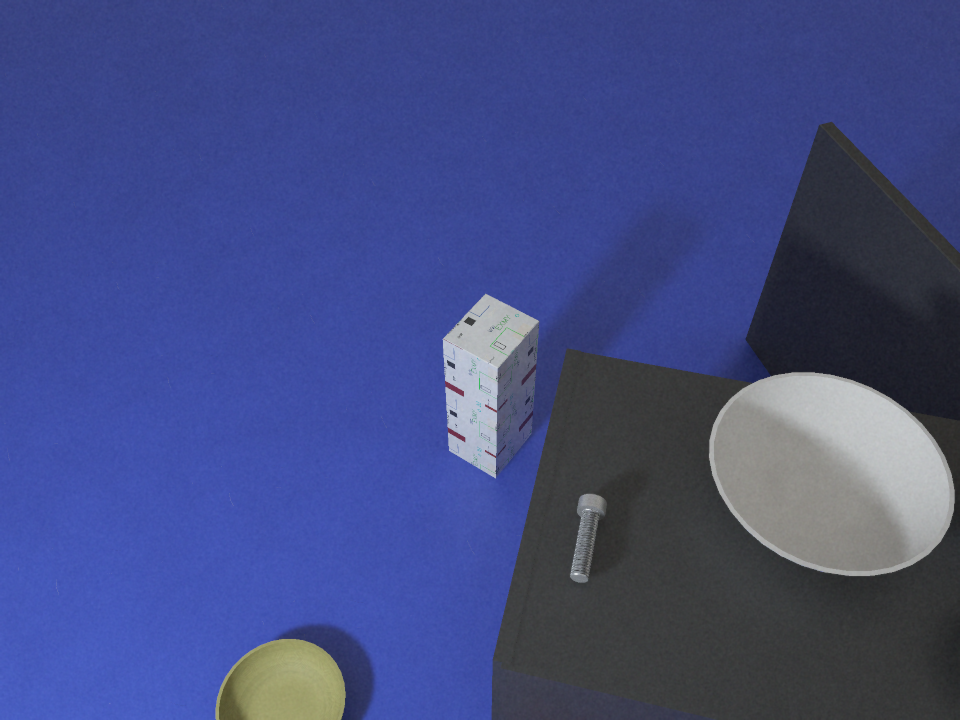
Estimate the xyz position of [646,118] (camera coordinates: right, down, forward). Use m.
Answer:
(0.256, -0.372, 1.405)

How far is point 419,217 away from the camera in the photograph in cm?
126.7

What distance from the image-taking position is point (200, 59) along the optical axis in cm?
151.0

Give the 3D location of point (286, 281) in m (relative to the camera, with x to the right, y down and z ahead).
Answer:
(-0.252, -0.102, 1.191)

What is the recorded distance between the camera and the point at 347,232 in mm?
1248

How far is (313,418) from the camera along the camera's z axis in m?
1.053

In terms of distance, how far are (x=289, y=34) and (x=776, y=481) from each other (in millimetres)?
1248

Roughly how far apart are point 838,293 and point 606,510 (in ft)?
1.454

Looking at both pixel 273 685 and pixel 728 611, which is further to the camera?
pixel 273 685

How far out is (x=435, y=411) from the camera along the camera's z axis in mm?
1059

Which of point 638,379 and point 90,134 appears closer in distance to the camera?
point 638,379

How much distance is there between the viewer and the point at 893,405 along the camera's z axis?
61.7 centimetres

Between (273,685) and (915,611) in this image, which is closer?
(915,611)

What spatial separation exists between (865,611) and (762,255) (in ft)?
2.389

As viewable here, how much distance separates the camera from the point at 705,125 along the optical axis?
1.393m

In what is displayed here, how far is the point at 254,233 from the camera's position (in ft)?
4.094

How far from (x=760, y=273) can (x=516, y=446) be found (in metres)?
0.430

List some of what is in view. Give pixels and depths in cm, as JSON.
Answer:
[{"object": "bowl", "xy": [831, 474], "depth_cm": 62.3}, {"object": "box", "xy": [490, 383], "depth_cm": 87.5}]
